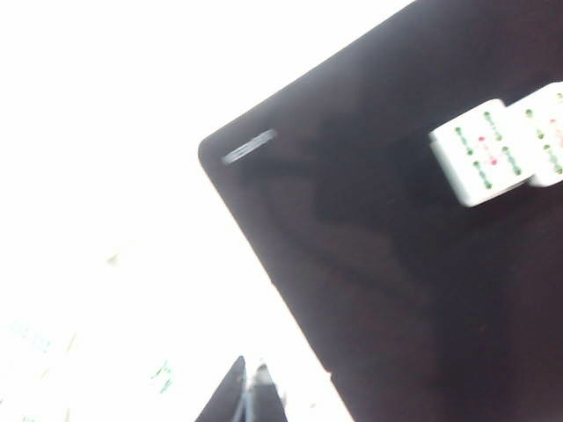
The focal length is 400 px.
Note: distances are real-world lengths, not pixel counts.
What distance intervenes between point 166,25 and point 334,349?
0.818 ft

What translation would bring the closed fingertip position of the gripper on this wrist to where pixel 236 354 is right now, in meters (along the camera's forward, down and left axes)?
(0.199, 0.067, 0.030)

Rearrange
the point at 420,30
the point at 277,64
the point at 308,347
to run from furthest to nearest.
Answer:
the point at 308,347
the point at 277,64
the point at 420,30

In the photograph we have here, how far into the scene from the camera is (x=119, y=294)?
30.5 cm

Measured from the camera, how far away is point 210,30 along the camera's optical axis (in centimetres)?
26.6

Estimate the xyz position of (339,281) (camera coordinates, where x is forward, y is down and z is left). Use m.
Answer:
(0.271, 0.047, -0.034)

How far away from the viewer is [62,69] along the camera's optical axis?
0.289 m

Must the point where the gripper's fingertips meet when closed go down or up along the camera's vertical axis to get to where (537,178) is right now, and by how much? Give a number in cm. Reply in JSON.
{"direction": "up", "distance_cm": 5.5}

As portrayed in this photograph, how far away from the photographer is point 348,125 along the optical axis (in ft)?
0.841

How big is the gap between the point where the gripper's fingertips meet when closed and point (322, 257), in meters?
0.179

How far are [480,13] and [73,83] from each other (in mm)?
273

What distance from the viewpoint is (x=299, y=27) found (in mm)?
256

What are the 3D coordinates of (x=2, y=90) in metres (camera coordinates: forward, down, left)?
(0.300, -0.091, 0.216)

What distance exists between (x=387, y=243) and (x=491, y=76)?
11.8cm

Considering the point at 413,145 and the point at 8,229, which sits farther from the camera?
the point at 8,229

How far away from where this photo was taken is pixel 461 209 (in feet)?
0.823

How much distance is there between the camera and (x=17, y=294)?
0.302m

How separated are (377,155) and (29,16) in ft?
0.878

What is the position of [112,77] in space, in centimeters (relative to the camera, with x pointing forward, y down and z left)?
(28.3, -9.5, 12.5)

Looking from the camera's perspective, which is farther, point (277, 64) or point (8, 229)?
point (8, 229)

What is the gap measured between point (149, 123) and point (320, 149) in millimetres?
123

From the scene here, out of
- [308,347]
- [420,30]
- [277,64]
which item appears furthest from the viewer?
[308,347]

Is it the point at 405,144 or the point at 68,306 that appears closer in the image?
the point at 405,144

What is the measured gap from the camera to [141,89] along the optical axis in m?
0.280

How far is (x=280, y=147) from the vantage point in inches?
10.48

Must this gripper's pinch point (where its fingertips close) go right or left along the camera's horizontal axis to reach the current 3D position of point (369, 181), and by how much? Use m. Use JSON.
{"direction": "right", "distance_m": 0.061}

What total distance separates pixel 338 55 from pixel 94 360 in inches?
11.43
